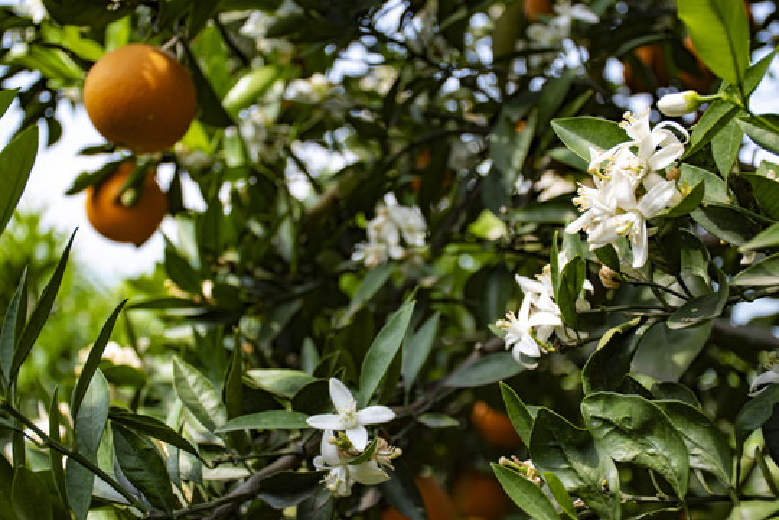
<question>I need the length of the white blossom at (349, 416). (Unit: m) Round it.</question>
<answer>~0.04 m</answer>
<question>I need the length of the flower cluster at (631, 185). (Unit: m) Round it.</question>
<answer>~0.06 m</answer>
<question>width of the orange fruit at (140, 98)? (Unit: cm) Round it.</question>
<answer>~7 cm</answer>
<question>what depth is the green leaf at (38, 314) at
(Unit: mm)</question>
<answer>~532 mm</answer>
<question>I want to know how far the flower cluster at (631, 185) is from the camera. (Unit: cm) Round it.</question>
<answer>~49 cm</answer>
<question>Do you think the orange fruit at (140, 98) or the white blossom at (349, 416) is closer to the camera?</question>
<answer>the white blossom</answer>
